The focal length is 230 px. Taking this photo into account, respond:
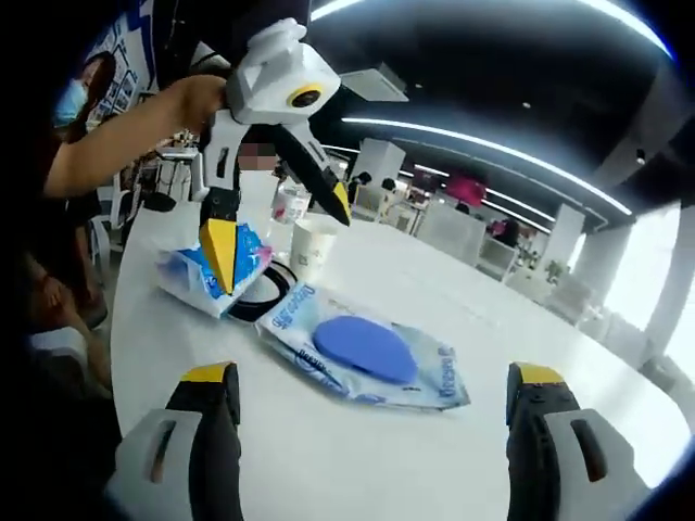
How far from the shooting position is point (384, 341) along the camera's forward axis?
252 millimetres

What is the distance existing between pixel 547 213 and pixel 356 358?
5591mm

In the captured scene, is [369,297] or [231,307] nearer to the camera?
[231,307]

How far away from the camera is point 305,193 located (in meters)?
0.38

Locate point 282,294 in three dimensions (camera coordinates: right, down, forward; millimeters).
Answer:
(-113, 40, 283)

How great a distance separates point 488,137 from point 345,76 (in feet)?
8.34

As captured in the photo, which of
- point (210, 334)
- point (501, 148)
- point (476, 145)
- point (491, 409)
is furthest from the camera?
point (476, 145)

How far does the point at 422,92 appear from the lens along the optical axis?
2.73 meters

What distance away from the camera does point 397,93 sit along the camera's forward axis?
2.77 metres

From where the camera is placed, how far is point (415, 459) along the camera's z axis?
0.13 meters

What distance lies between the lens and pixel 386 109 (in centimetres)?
370.4

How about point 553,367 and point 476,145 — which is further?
point 476,145

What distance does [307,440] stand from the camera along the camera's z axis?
0.13 meters

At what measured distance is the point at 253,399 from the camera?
14.1cm

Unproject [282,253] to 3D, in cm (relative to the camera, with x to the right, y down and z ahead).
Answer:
(-16.4, -2.0, 41.3)

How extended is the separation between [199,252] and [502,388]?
0.40m

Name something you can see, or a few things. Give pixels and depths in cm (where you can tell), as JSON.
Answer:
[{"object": "wipes pack", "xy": [364, 352], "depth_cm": 22.6}, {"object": "black ring", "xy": [261, 295]}, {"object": "paper cup", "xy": [313, 248], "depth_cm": 32.7}]

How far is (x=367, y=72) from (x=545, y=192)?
4.38 meters
